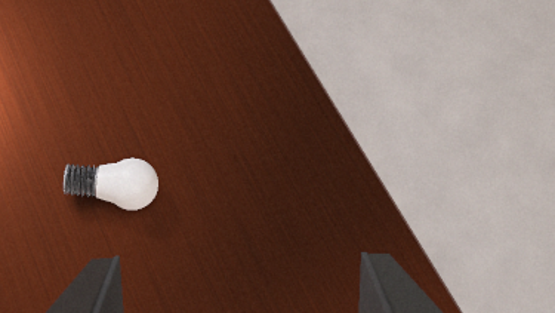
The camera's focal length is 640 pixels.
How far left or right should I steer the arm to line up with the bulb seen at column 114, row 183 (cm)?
4.5 cm left
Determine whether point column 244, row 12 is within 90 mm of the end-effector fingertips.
No
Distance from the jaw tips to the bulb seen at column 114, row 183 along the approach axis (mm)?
98 mm
